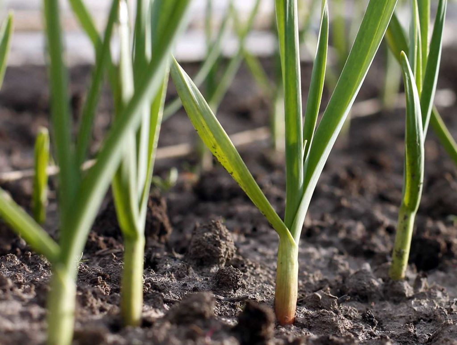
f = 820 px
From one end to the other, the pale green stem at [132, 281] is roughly 0.046 m.
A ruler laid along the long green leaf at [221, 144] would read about 0.116 m.
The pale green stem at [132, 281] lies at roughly 0.425 m from the camera.
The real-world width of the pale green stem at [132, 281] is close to 0.010 m.
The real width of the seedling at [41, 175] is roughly 0.010 m.
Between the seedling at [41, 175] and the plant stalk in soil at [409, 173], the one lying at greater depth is the seedling.
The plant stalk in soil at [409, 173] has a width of 0.012 m.
